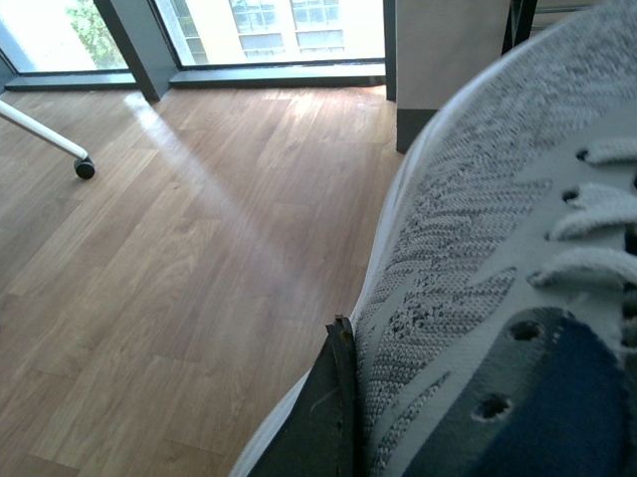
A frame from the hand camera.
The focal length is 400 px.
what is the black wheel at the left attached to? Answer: it's on the end of a white leg.
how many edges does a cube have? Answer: a cube has 12 edges.
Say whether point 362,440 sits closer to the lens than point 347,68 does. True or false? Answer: True
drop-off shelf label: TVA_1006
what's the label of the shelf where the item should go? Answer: the item should go to the shelf labelled TVA_1006.
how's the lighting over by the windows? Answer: very bright, a bit overexposed
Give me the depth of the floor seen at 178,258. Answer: 86.0 centimeters
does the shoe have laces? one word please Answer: yes
